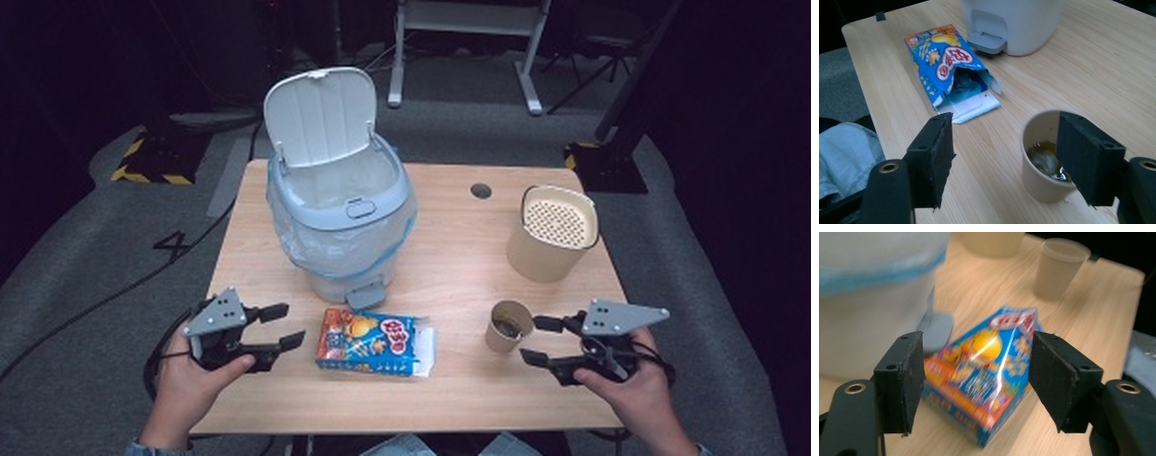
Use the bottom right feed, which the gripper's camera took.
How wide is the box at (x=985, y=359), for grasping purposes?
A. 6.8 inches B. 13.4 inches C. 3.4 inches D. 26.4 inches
C
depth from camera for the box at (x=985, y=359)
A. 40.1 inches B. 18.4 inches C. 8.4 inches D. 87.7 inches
C
